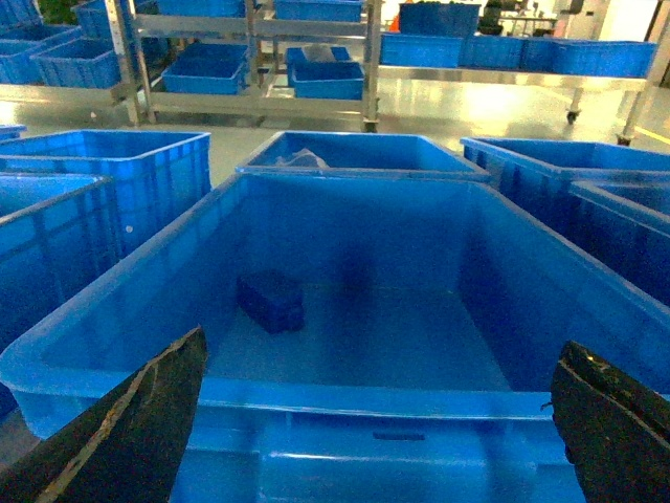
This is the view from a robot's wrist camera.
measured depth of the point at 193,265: 359 mm
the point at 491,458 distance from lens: 163 mm
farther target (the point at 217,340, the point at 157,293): the point at 217,340
